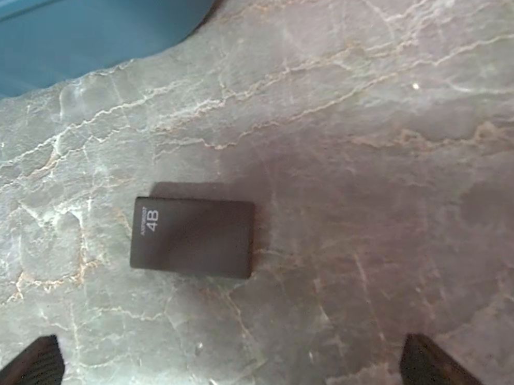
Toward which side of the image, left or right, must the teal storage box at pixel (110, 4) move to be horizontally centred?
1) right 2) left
1)
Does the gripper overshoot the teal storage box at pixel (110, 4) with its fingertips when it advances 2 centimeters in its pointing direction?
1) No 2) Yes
1)
